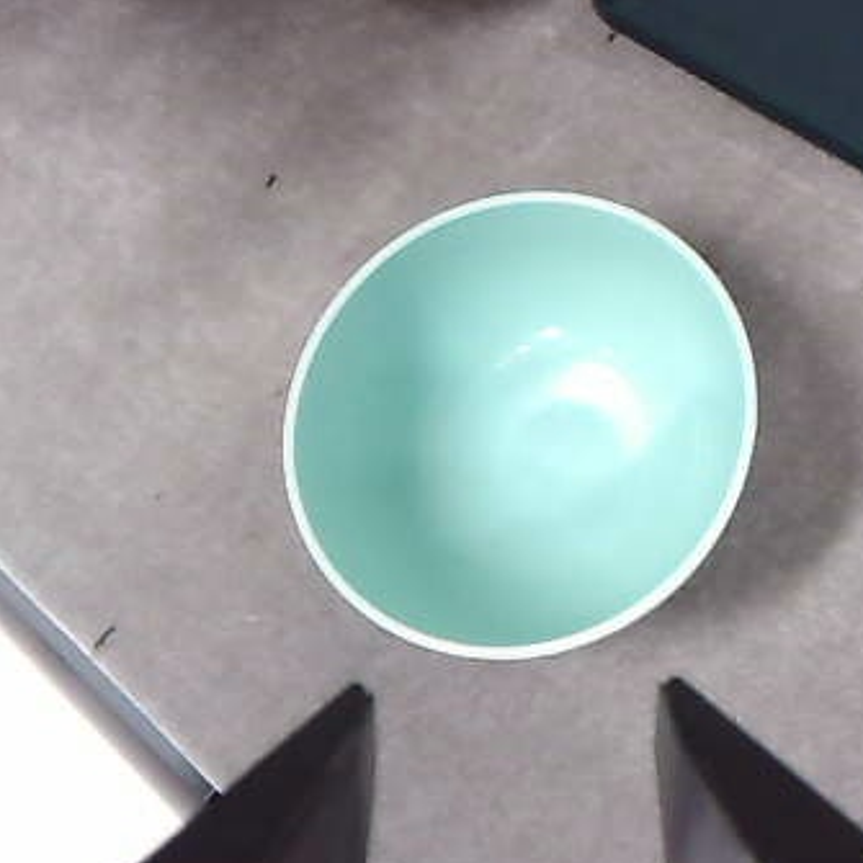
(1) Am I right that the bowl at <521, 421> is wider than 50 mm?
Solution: Yes
